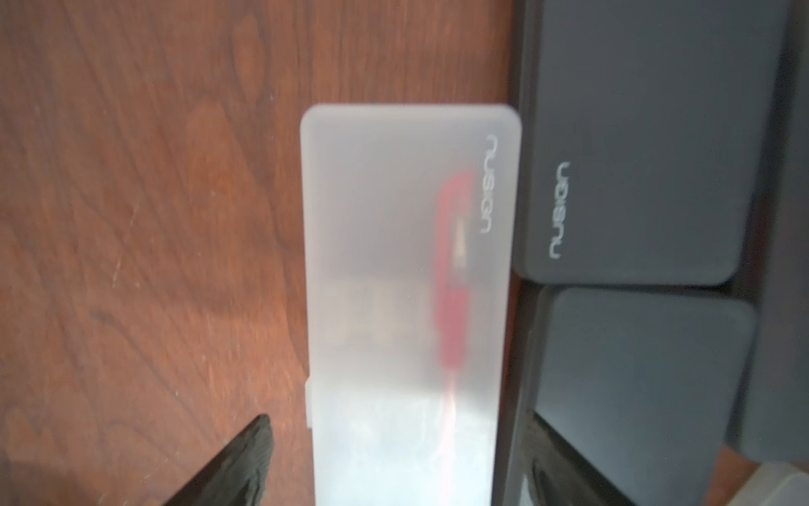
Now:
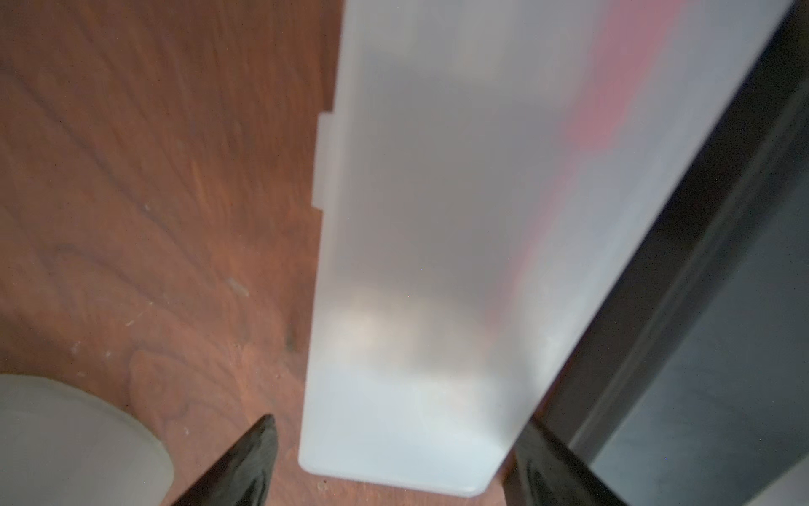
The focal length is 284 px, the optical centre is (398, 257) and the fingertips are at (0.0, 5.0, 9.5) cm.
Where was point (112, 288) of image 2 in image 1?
[141, 449]
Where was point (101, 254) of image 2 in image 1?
[140, 425]
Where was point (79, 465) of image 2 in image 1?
out of view
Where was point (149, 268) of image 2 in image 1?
[170, 434]
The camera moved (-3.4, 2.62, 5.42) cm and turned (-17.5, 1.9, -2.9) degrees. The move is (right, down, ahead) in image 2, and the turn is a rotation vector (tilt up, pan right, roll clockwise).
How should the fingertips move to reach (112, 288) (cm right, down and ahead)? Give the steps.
In image 1: (141, 449)
Lens distortion: small, but non-square pixels can throw off triangulation
Depth ~ 9.8 cm
Right of the camera = (x - centre x) * depth / focal length = (112 - 398) * 9.8 / 284 = -9.9 cm
Down from the camera = (y - centre y) * depth / focal length = (288 - 257) * 9.8 / 284 = 1.1 cm
From the fingertips = (right, down, depth) - fingertips = (-9.9, 1.1, 9.8) - (0.0, 5.0, 9.5) = (-9.9, -3.9, 0.3) cm
Between the fingers? no
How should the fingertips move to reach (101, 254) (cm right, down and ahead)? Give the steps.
In image 1: (140, 425)
Lens distortion: small, but non-square pixels can throw off triangulation
Depth ~ 9.2 cm
Right of the camera = (x - centre x) * depth / focal length = (101 - 398) * 9.2 / 284 = -9.6 cm
Down from the camera = (y - centre y) * depth / focal length = (254 - 257) * 9.2 / 284 = -0.1 cm
From the fingertips = (right, down, depth) - fingertips = (-9.6, -0.1, 9.2) - (0.0, 5.0, 9.5) = (-9.6, -5.1, -0.3) cm
Between the fingers? no
